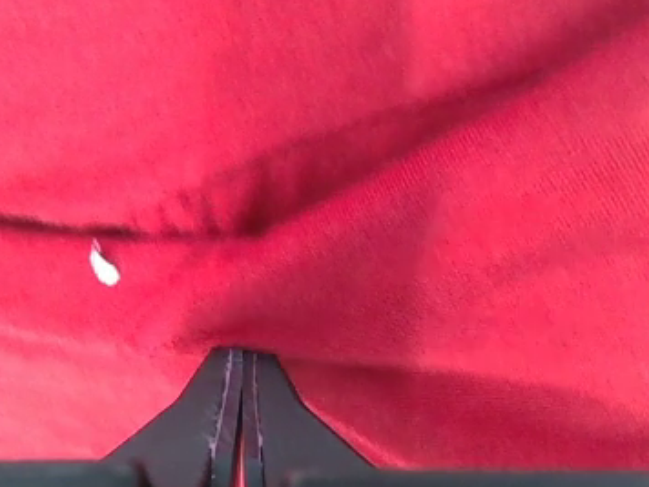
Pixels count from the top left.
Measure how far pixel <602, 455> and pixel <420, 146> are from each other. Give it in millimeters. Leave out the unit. 77
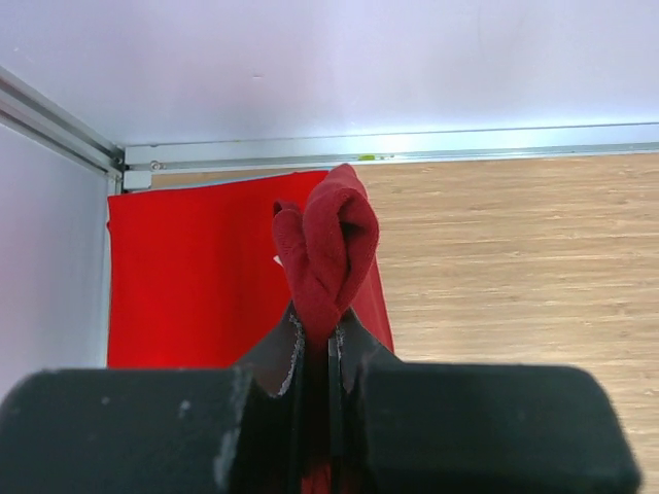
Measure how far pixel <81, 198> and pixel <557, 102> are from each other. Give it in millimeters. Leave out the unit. 503
